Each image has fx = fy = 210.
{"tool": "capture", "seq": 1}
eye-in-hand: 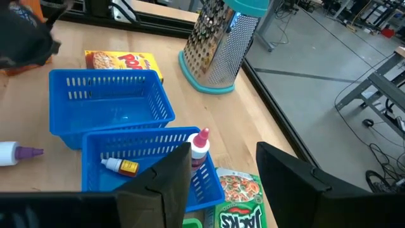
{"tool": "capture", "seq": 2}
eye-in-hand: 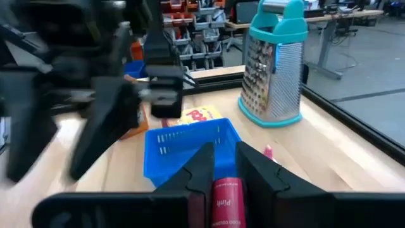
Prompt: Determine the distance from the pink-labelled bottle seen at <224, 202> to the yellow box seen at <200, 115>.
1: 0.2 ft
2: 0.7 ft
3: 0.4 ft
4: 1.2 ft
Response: 4

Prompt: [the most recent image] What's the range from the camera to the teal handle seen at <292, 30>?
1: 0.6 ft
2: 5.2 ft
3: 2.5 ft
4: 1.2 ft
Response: 4

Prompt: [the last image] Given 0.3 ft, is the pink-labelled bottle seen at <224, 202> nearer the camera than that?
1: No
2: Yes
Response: 2

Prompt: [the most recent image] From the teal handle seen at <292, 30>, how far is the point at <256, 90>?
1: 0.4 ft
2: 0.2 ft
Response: 1

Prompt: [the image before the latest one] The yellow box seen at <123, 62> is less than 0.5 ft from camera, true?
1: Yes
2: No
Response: 2

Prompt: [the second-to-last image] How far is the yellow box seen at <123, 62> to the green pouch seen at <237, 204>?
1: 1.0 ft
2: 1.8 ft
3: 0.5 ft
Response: 1

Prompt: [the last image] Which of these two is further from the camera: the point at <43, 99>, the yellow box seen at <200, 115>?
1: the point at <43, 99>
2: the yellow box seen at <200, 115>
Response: 2

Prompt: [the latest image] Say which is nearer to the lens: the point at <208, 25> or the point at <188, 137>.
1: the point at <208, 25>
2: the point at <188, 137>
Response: 2

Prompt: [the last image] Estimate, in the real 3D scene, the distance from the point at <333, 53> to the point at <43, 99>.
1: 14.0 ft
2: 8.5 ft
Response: 1

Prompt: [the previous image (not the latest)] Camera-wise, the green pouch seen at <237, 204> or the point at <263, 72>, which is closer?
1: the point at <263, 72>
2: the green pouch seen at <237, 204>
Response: 2

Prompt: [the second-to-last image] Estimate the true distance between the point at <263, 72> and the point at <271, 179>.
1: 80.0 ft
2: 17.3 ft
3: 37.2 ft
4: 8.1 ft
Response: 4

